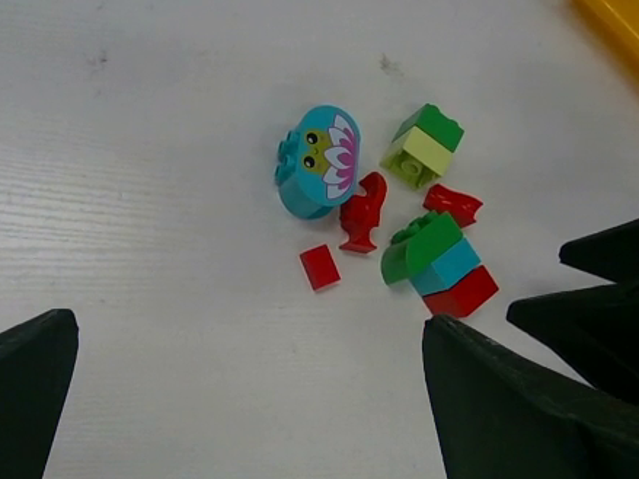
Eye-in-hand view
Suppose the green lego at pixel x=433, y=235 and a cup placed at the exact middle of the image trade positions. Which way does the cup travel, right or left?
Right.
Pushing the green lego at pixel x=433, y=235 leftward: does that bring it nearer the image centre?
Yes.
